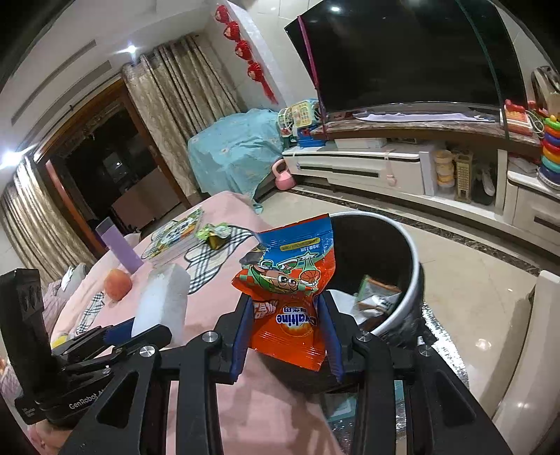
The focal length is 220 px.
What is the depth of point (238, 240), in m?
0.402
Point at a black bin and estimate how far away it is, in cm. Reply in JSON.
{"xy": [413, 266], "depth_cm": 17.2}
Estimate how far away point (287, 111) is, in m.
1.461
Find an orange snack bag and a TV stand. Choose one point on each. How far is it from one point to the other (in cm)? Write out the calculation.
Orange snack bag: at (291, 298), depth ≈ 11.8 cm
TV stand: at (368, 165), depth ≈ 100.4 cm
Offset in the image plane ≈ 59.8 cm
Depth offset = 100.4 − 11.8 = 88.6 cm
Distance = √(offset in the image plane² + depth offset²) = √(59.8² + 88.6²) = 106.9 cm
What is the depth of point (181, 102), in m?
1.906
